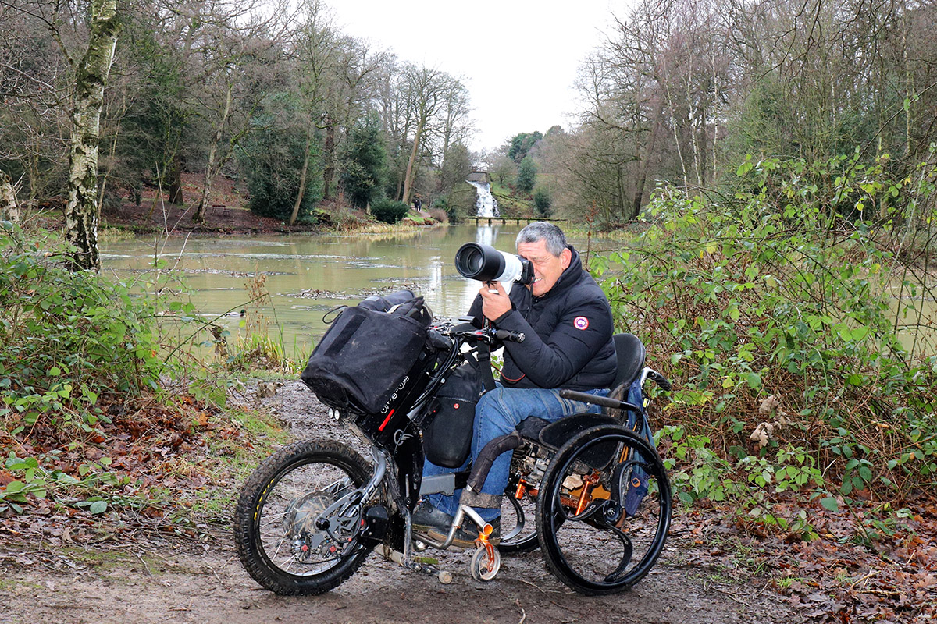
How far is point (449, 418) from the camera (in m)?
2.85
